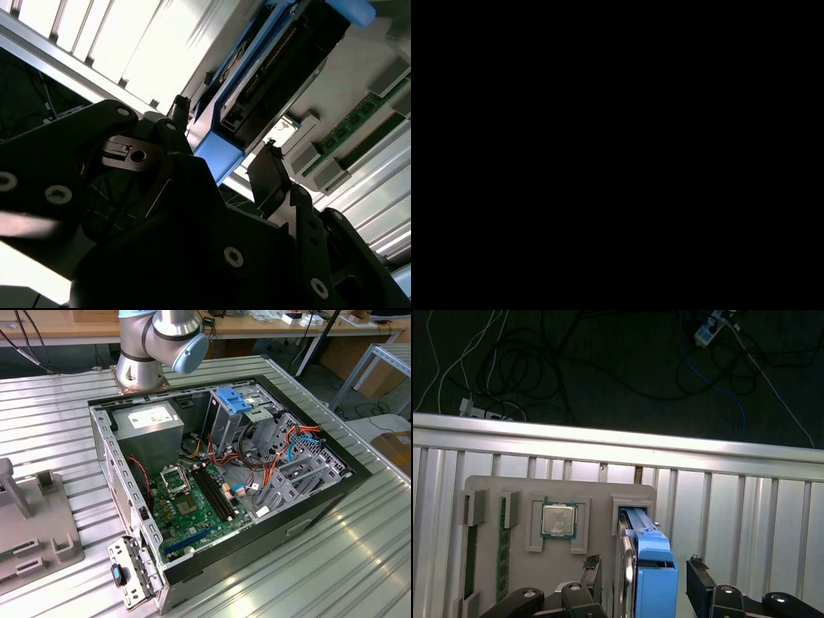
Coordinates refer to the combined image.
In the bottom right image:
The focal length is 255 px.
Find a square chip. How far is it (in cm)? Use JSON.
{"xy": [559, 519], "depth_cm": 26.1}
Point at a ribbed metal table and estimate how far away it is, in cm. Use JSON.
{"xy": [734, 503], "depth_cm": 28.9}
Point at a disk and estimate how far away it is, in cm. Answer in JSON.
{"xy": [653, 582], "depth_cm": 12.6}
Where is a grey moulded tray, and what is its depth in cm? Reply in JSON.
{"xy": [490, 486], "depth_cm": 27.0}
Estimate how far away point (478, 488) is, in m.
0.267
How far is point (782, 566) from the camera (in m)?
0.290
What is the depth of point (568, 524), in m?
0.262
